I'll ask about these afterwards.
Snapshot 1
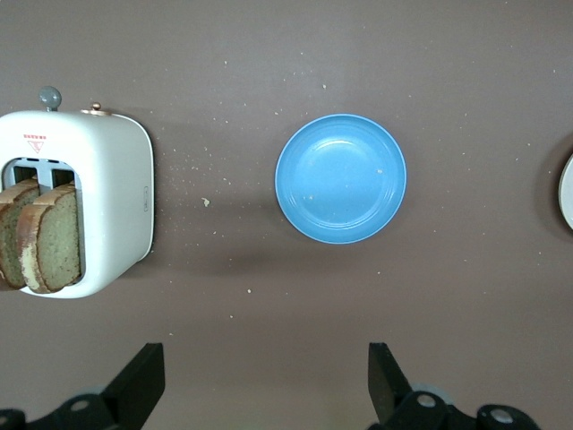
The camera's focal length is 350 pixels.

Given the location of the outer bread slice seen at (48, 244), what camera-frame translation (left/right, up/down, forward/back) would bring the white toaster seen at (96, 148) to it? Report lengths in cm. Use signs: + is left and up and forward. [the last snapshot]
+2.8, -10.5, -3.6

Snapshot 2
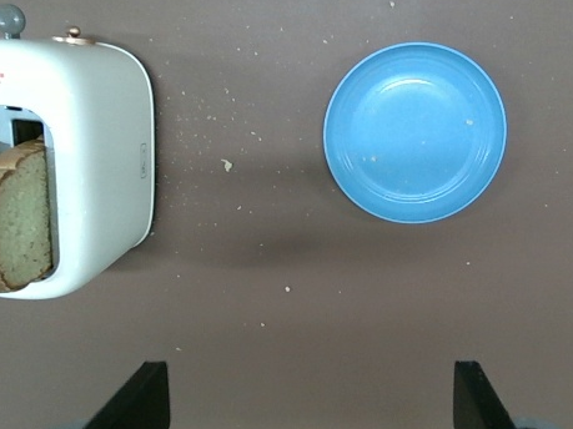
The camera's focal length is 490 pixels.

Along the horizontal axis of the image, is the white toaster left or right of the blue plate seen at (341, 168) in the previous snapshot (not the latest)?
left

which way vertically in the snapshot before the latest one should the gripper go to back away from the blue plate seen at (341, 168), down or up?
down

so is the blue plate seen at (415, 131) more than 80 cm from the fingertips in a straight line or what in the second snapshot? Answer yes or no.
No

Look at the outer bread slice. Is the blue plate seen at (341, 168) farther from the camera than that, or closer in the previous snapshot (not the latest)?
farther

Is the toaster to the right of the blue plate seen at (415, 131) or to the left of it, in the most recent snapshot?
left

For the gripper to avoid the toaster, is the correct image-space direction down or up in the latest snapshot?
down

